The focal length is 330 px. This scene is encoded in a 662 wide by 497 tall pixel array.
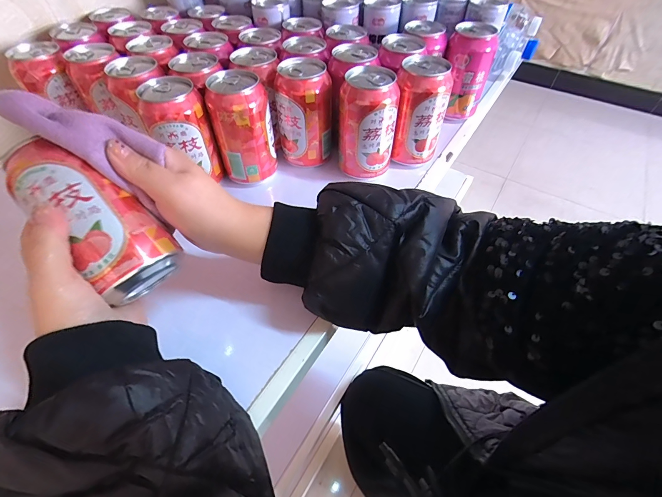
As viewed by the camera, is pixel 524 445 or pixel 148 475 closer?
pixel 148 475

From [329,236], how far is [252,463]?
0.514ft

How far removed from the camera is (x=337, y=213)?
238 mm

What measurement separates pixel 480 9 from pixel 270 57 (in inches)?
11.78

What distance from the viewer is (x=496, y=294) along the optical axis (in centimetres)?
22.6

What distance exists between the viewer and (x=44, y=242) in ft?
0.62

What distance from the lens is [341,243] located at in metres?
0.23

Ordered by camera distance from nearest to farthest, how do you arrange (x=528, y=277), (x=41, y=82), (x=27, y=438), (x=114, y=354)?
(x=27, y=438), (x=114, y=354), (x=528, y=277), (x=41, y=82)

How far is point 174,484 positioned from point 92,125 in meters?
0.21

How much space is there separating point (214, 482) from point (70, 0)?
0.62 m

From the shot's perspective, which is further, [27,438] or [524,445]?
[524,445]

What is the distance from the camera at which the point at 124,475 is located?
156 millimetres

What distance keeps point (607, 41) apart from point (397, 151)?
2.56 metres

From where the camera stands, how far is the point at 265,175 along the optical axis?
39.4cm

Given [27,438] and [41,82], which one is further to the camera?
[41,82]

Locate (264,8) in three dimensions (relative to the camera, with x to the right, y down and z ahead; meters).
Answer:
(-0.092, -0.334, 0.456)

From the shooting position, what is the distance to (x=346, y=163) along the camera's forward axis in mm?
397

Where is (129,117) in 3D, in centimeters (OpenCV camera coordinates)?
(-22.9, -14.9, 37.2)

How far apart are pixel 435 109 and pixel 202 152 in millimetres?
261

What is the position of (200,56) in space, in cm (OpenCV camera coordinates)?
(-14.9, -21.9, 37.4)

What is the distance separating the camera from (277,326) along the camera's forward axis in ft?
0.94

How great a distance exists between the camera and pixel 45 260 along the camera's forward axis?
0.19 meters

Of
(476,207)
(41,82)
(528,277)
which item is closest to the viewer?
(528,277)
